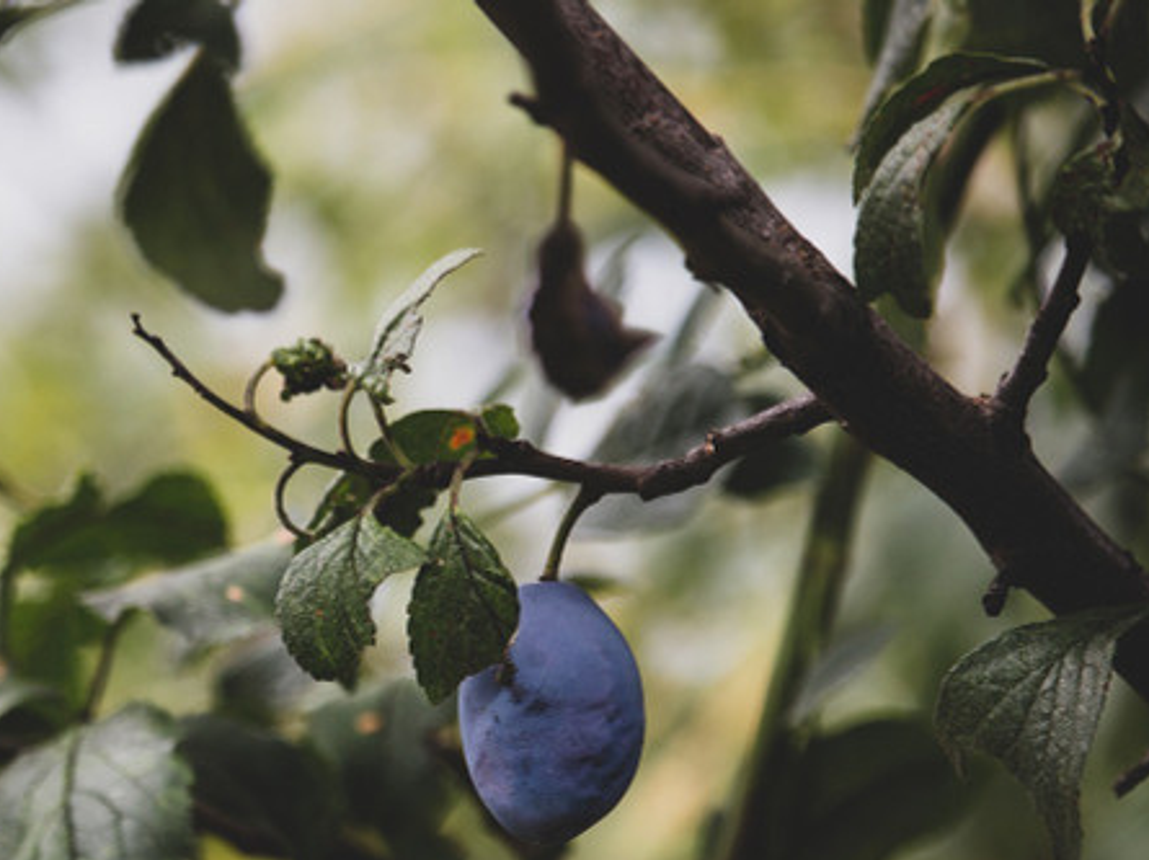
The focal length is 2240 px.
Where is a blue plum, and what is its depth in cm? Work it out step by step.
Position in the image: (553, 719)
Edge pixels: (535, 843), (571, 584)
Size in pixels = √((571 - 535)² + (843 - 584)²) = 261 px
Actual size ≈ 4.1 cm
Distance = focal length · actual size / size in pixels = 2240 · 4.1 / 261 = 35.2 cm
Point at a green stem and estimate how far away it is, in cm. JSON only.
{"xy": [768, 752], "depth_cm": 49.7}
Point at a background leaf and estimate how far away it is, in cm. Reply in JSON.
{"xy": [86, 840], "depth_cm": 39.7}
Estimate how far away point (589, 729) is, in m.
0.349
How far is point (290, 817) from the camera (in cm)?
44.1
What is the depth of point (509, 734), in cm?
34.9
